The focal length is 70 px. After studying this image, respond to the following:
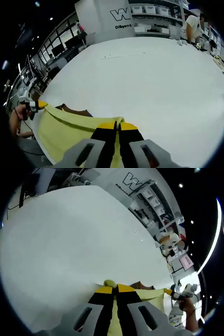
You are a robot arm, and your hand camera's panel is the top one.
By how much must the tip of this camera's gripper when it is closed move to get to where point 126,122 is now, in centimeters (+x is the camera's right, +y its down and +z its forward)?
(1.1, 1.9, 1.8)

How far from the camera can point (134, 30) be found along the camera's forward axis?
1383 millimetres

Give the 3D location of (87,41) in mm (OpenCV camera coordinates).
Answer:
(-952, -1495, 1891)

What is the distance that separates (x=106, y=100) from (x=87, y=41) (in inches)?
96.86

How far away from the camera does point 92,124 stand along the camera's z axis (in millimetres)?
122

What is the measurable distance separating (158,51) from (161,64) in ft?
0.509

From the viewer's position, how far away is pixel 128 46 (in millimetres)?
471

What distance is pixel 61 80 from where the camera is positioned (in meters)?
0.370

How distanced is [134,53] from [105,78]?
0.753ft

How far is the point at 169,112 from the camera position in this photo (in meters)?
0.132

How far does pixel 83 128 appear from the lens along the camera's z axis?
12.9 centimetres

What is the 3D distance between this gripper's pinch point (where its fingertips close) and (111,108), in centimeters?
5.6

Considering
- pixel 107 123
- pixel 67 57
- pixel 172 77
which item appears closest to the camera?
pixel 107 123

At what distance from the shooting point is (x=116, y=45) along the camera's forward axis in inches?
22.57

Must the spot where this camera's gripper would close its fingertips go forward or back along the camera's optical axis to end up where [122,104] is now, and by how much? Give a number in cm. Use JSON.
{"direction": "forward", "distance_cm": 5.1}

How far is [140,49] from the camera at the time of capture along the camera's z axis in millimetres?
408

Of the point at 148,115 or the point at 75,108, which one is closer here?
the point at 148,115

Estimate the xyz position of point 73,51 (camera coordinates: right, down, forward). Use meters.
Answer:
(-1.302, -1.093, 1.770)

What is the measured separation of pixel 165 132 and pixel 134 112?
8.7 cm

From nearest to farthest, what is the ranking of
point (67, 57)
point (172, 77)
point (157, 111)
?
point (157, 111), point (172, 77), point (67, 57)

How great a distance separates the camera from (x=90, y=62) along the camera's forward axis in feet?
1.384

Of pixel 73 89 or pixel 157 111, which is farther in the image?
pixel 73 89

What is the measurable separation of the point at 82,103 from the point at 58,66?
244.5 centimetres

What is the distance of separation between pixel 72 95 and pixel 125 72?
0.223 metres

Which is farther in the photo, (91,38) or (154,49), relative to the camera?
(91,38)

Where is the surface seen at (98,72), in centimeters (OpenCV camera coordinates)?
(-7.8, -6.3, 30.7)

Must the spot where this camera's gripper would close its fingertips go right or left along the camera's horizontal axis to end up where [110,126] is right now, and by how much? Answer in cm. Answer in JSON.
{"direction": "left", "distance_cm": 2.0}
